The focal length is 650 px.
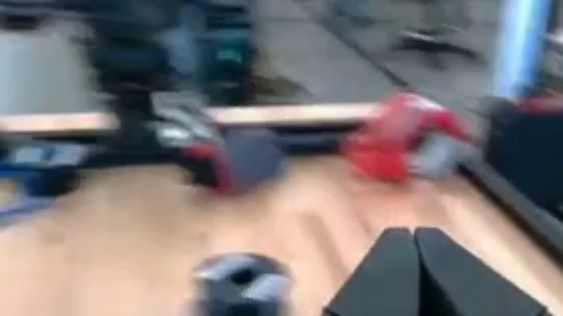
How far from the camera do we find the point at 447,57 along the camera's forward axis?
3780 mm

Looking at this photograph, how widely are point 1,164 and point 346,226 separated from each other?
365 millimetres

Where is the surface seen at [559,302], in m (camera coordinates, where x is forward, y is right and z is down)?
(0.492, 0.222, 0.115)

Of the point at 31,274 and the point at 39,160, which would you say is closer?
the point at 31,274

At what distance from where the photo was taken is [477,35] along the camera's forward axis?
3879mm

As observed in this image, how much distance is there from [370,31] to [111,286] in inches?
147.51

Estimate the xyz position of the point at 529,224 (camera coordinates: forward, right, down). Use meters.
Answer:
(0.591, 0.237, 0.063)

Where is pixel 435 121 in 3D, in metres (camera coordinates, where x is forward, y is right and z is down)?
(0.716, 0.176, -0.041)

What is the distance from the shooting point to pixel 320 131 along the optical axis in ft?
2.598

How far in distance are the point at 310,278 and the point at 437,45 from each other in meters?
3.521

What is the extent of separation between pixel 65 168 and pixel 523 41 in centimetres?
213.8

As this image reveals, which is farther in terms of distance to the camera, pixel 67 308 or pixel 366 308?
pixel 67 308

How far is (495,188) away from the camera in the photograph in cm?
65.8

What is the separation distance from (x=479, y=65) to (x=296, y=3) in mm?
1251

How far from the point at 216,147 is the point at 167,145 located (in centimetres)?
9.3

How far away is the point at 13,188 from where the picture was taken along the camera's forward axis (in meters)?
0.666

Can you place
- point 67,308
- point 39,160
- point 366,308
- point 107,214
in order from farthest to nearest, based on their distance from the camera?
point 39,160 > point 107,214 > point 67,308 > point 366,308

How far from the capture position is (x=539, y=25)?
7.843 ft

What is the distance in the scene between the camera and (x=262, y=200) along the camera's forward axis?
64.6cm

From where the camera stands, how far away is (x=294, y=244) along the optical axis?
567mm

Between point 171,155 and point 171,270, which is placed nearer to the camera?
point 171,270

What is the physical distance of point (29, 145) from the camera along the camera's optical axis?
71.2 cm

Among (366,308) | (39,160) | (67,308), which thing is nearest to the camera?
(366,308)
